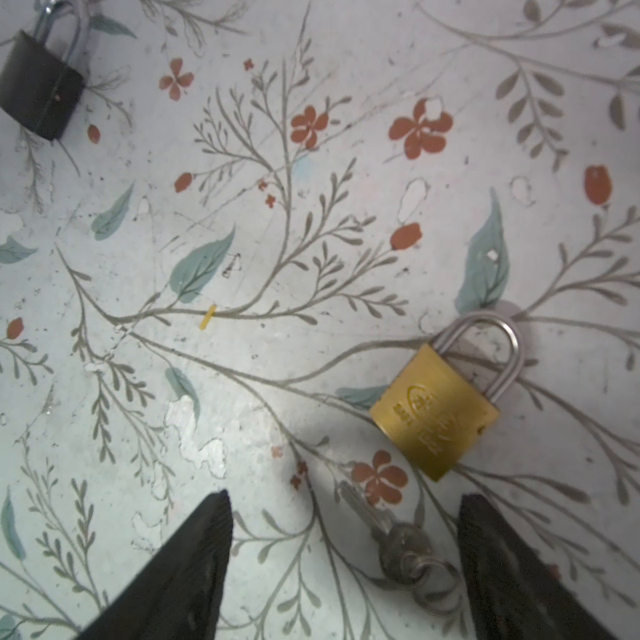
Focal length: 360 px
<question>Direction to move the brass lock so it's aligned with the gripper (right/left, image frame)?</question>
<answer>left</answer>
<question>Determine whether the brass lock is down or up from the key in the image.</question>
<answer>up</answer>
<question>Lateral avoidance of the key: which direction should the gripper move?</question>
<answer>left</answer>
